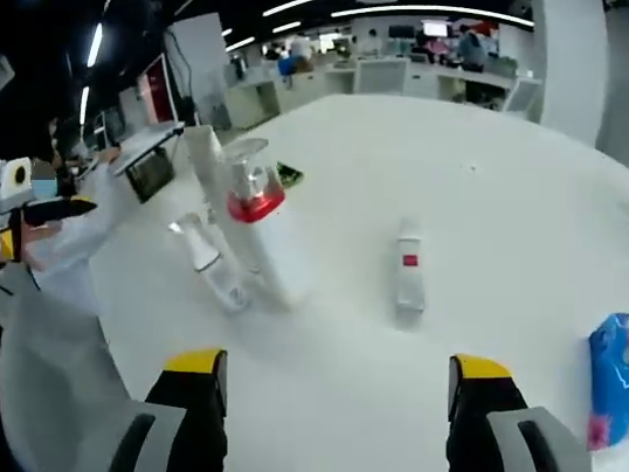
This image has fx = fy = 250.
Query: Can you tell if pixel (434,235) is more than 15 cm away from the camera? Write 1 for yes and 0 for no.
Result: 1
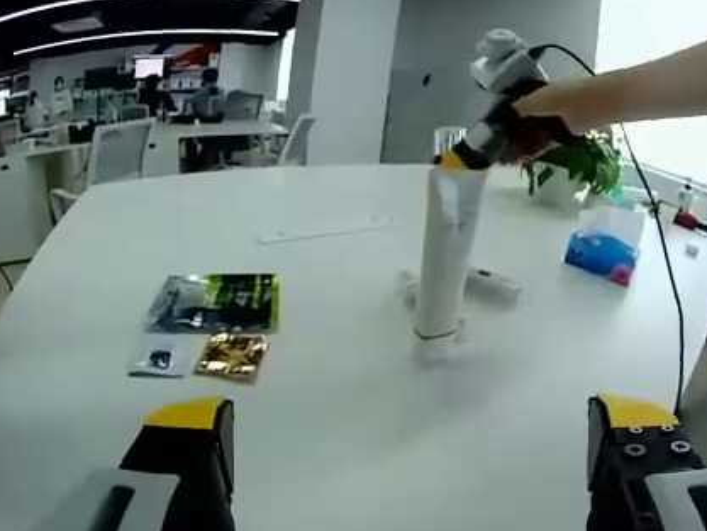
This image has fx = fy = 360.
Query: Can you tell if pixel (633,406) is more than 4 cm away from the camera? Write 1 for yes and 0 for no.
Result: 1
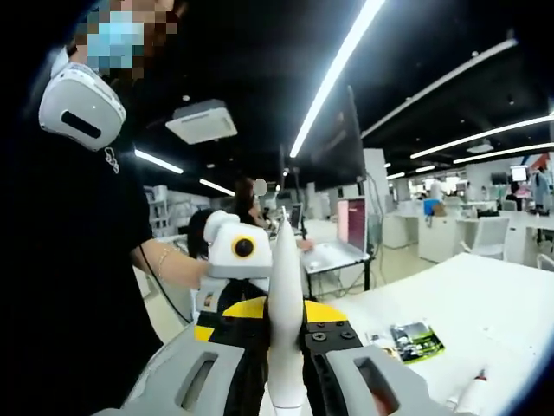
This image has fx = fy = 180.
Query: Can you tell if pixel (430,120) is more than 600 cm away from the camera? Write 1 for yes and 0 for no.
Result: 0
